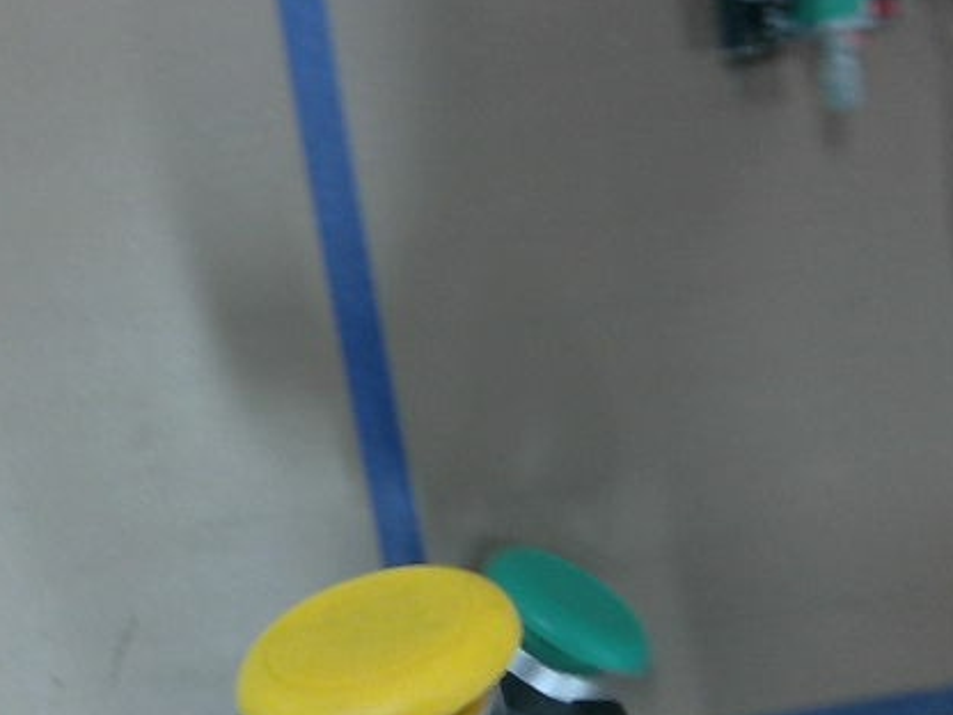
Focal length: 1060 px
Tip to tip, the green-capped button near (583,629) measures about 4cm.
